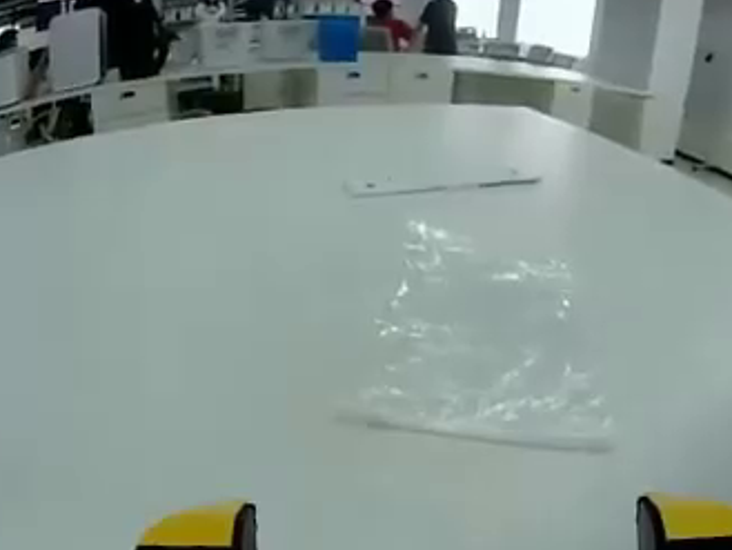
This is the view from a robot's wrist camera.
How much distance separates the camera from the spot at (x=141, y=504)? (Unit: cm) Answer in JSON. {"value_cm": 20.7}
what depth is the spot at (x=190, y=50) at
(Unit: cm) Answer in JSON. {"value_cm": 222.1}
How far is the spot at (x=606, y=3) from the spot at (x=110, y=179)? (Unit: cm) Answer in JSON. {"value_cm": 448.1}
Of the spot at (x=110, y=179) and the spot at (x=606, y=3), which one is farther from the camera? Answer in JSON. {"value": "spot at (x=606, y=3)"}
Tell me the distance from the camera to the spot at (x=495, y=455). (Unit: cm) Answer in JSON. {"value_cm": 24.3}
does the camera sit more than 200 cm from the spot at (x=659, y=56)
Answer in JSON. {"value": true}
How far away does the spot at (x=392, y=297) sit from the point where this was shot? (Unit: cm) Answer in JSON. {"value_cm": 38.4}
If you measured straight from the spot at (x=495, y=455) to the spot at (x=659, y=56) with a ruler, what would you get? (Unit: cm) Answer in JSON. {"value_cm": 416.1}
